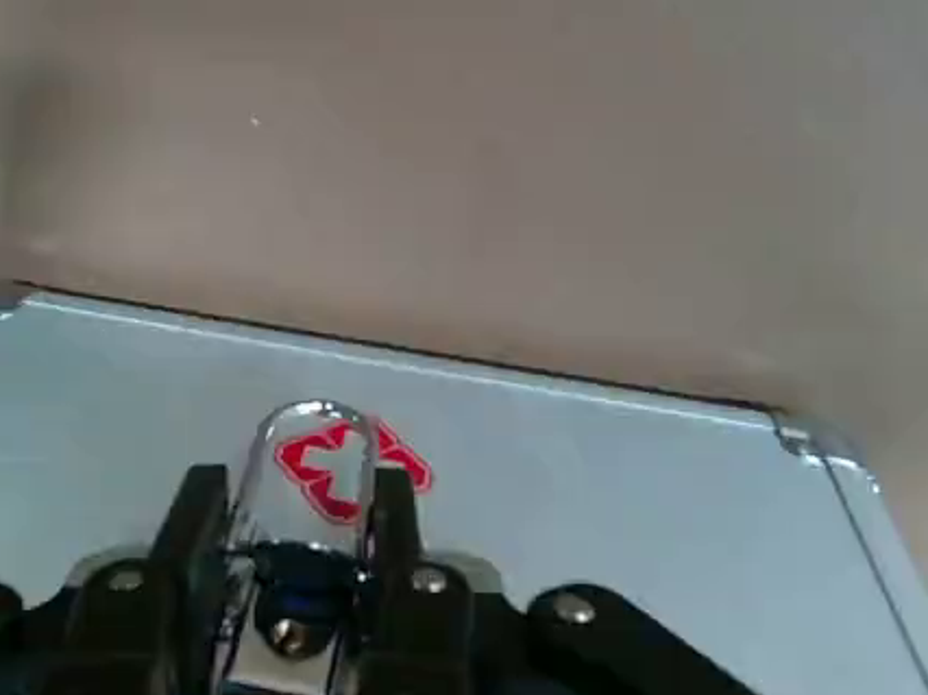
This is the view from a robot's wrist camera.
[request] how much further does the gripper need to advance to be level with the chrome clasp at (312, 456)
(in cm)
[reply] ~2.3 cm
